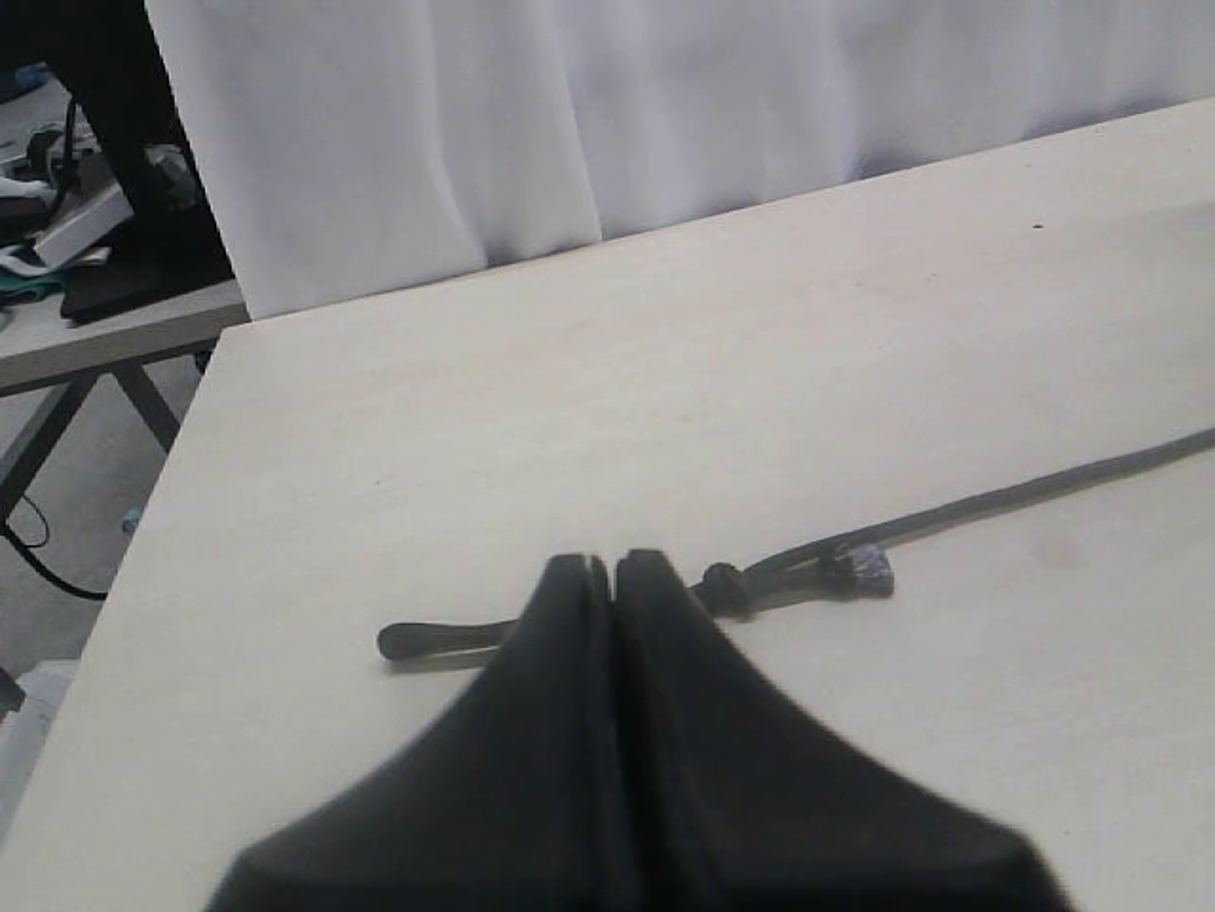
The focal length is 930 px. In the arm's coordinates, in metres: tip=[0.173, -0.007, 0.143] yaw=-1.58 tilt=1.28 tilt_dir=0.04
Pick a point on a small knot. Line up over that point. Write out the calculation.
Small knot: pixel (724, 589)
Spot straight below the gripper: below the image
Offset right in the image: about 0.018 m
Offset up in the image: about 0.176 m
Image right, in the arm's axes = (cos(yaw), sin(yaw)) = (cos(-1.58), sin(-1.58)) = (-0.009, -1.000)
Image up, in the arm's axes = (-sin(yaw), cos(yaw)) = (1.000, -0.009)
Move = offset right * image right + offset up * image up = 0.018 * (-0.009, -1.000) + 0.176 * (1.000, -0.009) = (0.176, -0.020) m
New position = tip + move = (0.173, -0.007) + (0.176, -0.020) = (0.349, -0.027) m
Length of the move = sqrt(0.176^2 + (-0.020)^2) = 0.177 m
Lined up before moving (within 0.02 m)? 0.177 >= 0.02, so no
